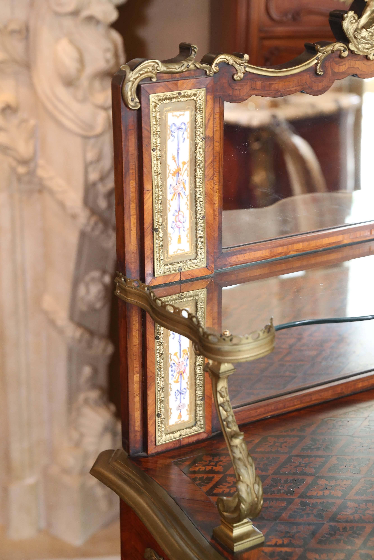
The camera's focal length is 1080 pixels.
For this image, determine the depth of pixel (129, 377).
116.5 cm.
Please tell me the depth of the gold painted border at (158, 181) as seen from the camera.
110.5 cm.
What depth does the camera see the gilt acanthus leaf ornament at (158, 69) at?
105.8 cm.
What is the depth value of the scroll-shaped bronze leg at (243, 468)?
101.9 cm.
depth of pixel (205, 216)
115.2 cm.
